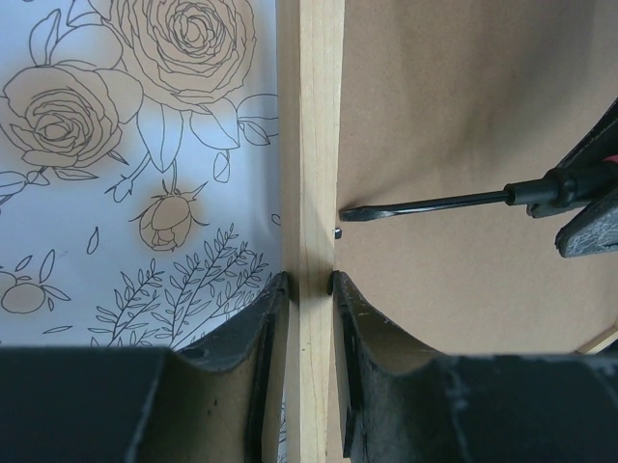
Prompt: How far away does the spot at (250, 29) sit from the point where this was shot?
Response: About 113 mm.

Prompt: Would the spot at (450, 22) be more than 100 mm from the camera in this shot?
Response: Yep.

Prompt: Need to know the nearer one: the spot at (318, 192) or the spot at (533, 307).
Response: The spot at (318, 192).

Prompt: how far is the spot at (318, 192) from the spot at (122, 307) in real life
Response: About 75 mm.

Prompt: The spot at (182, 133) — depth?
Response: About 114 mm.

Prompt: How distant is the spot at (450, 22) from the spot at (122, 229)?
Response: About 140 mm.

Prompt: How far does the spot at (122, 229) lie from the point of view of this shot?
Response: About 114 mm.

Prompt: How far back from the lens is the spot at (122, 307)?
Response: About 123 mm.

